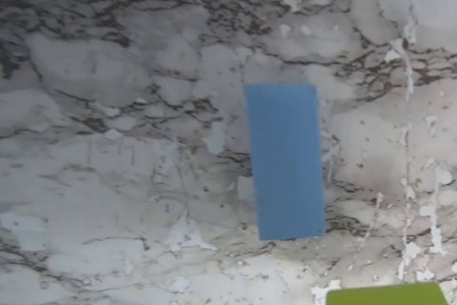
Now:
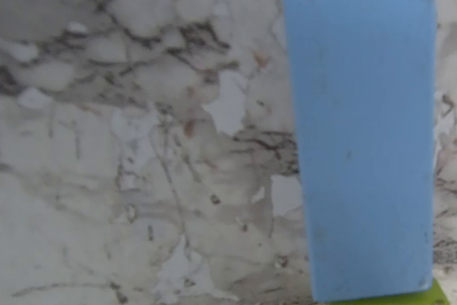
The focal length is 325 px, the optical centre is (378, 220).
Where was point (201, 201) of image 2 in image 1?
[198, 190]
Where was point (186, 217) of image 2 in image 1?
[188, 198]
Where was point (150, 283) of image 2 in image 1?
[164, 238]
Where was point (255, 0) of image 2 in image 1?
[232, 88]
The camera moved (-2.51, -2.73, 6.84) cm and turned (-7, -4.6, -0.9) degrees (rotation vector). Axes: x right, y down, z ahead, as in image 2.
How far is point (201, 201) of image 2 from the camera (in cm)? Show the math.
Match in image 1: (198, 190)
Lens distortion: small
Without the rotation = (198, 190) rotated by (7, 4.6, 0.9) degrees = (228, 149)
Disparity in y = 149 - 201 = -52 px
Pixels from centre = 149 - 220 = -71 px
Depth = (focal length × move down - pixels from centre × move ahead) / disparity = (325 × (-2.73) - (-71) × 6.84) / (-52) = (-887.25 - (-485.64)) / (-52) = -401.61 / (-52) = 7.7 cm
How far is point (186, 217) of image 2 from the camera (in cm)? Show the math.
Match in image 1: (188, 198)
Lens distortion: small
Without the rotation = (188, 198) rotated by (7, 4.6, 0.9) degrees = (220, 157)
Disparity in y = 157 - 217 = -60 px
Pixels from centre = 157 - 220 = -63 px
Depth = (focal length × move down - pixels from centre × move ahead) / disparity = (325 × (-2.73) - (-63) × 6.84) / (-60) = (-887.25 - (-430.92)) / (-60) = -456.33 / (-60) = 7.6 cm
